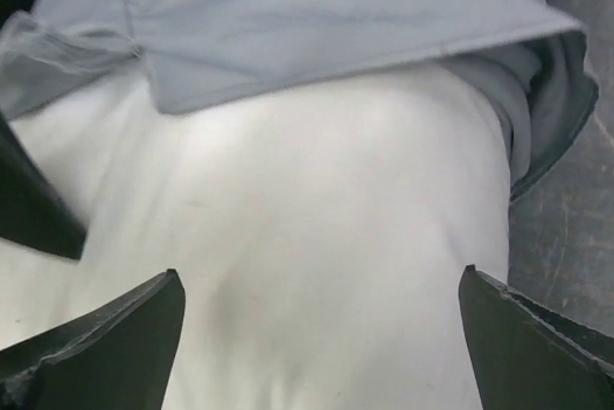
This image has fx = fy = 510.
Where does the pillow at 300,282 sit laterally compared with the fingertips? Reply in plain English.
Should be 8 mm left.
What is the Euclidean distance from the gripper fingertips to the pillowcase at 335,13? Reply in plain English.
Around 132 mm to the pillowcase at 335,13.
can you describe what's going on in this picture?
a plump, soft item in smooth fabric fills most of the view, with a looser piece of fabric draped over its far end. two dark gripper fingers poke in from the bottom corners, and another dark object juts in from the left. a scuffed dark surface shows along the right side.
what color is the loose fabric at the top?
bluish grey
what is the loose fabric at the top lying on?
it's lying over the far end of the puffy white item.
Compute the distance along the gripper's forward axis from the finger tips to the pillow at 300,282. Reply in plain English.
22 mm ahead.
